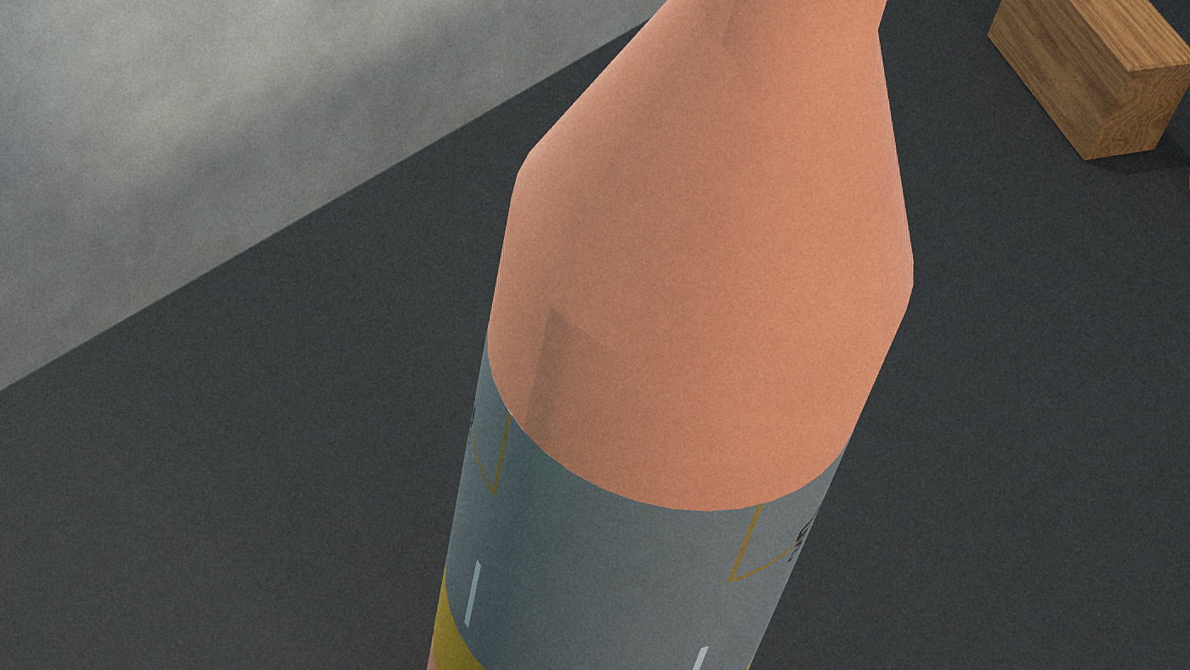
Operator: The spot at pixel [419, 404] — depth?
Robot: 20.5 in
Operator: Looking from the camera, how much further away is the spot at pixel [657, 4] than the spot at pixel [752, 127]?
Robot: 30.7 in
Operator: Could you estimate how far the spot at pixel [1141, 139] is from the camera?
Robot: 25.8 in
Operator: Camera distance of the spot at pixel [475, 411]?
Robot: 13.9 in
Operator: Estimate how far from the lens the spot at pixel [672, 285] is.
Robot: 11.3 in
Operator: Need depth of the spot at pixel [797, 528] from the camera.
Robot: 13.5 in
